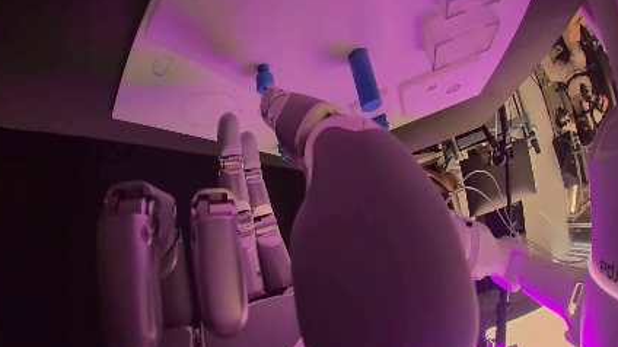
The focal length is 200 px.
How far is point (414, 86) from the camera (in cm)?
20.4
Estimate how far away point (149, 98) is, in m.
0.13
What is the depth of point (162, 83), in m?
0.13
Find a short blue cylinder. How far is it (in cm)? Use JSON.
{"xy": [368, 92], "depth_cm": 12.8}
